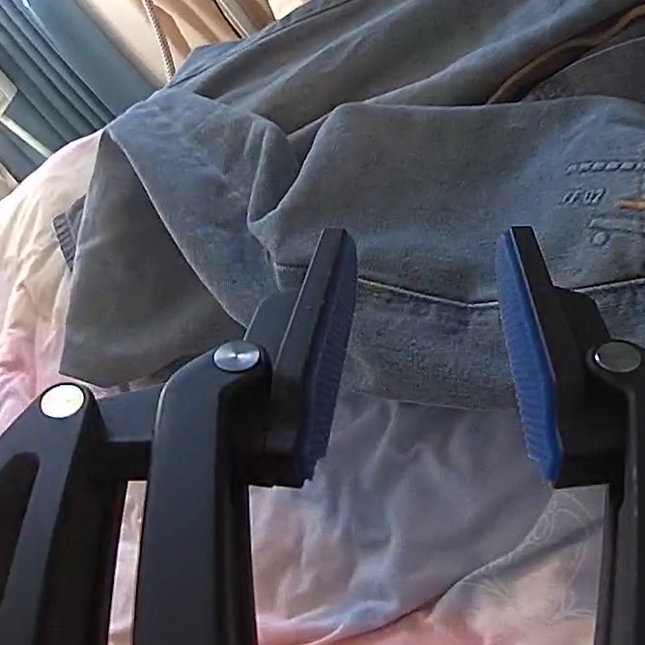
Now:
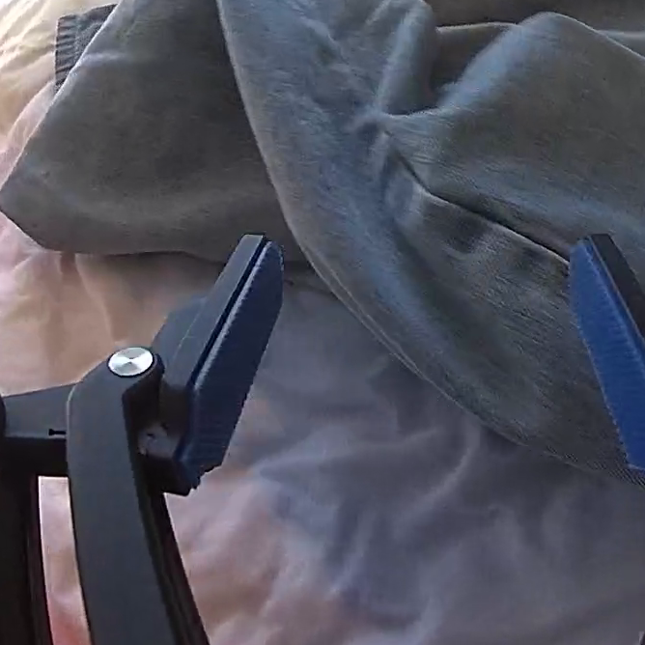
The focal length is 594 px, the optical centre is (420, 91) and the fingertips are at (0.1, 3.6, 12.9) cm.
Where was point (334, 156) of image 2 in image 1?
[238, 258]
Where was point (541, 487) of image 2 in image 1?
[444, 426]
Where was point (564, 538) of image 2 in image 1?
[465, 455]
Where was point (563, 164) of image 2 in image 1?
[361, 214]
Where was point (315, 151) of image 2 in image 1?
[222, 260]
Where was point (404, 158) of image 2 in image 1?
[265, 247]
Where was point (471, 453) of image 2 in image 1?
[394, 418]
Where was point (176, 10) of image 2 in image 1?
[122, 192]
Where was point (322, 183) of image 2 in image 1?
[230, 279]
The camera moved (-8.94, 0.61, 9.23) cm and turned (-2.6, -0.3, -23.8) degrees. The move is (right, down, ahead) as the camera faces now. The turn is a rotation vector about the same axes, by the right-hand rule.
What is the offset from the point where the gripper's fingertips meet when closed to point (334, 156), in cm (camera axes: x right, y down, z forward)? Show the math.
In image 1: (238, 258)
Lens distortion: too large to triangulate
Depth ≈ 19.6 cm
Right of the camera = (x - centre x) · depth / focal length = (334 - 420) · 19.6 / 594 = -2.8 cm
Down from the camera = (y - centre y) · depth / focal length = (156 - 91) · 19.6 / 594 = 2.1 cm
From the fingertips = (right, down, depth) - fingertips = (-2.8, 2.1, 19.6) - (0.1, 3.6, 12.9) = (-2.9, -1.5, 6.7) cm
Is that point where the fingertips would close? no
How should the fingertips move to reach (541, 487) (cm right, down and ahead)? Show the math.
In image 1: (444, 426)
Lens distortion: too large to triangulate
Depth ≈ 16.2 cm
Right of the camera ≈ 4.0 cm
Down from the camera ≈ 13.1 cm
From the fingertips = (right, down, depth) - fingertips = (4.0, 13.1, 16.2) - (0.1, 3.6, 12.9) = (3.9, 9.5, 3.3) cm
Is that point where the fingertips would close? no
